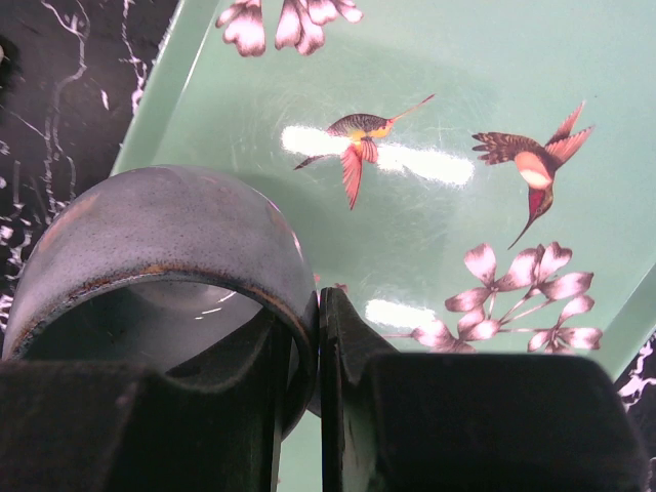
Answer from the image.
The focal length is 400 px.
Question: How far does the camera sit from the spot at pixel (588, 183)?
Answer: Seen from the camera, the spot at pixel (588, 183) lies at a depth of 222 mm.

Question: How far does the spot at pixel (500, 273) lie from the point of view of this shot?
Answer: The spot at pixel (500, 273) has a depth from the camera of 235 mm.

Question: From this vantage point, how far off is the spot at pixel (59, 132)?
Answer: The spot at pixel (59, 132) has a depth from the camera of 237 mm.

